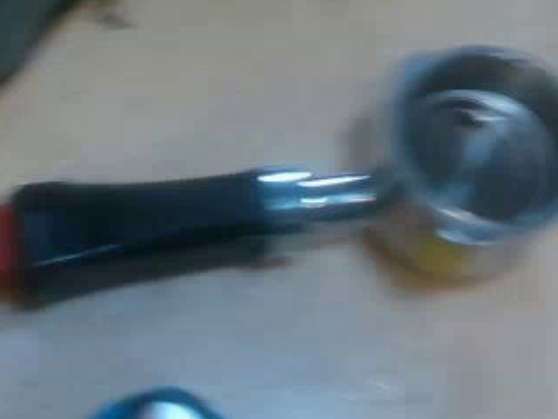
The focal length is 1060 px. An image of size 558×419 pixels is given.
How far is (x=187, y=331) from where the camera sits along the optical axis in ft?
1.00

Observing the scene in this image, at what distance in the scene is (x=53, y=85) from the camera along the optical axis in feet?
1.08

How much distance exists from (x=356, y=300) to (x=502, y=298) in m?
0.04

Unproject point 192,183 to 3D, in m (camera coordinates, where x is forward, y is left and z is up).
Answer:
(0.297, 0.024, 0.007)

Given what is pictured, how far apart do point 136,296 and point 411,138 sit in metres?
0.09

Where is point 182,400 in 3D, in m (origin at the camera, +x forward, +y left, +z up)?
(0.291, 0.026, -0.052)

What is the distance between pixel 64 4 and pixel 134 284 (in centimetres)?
9.8

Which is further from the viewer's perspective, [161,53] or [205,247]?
[161,53]

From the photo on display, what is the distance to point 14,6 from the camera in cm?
30.3

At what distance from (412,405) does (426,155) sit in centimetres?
7.1

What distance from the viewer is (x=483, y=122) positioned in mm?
314

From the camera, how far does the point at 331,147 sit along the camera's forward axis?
333 millimetres

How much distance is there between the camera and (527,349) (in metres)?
0.31

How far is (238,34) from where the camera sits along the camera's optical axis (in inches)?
13.61

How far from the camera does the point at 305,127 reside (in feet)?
1.10
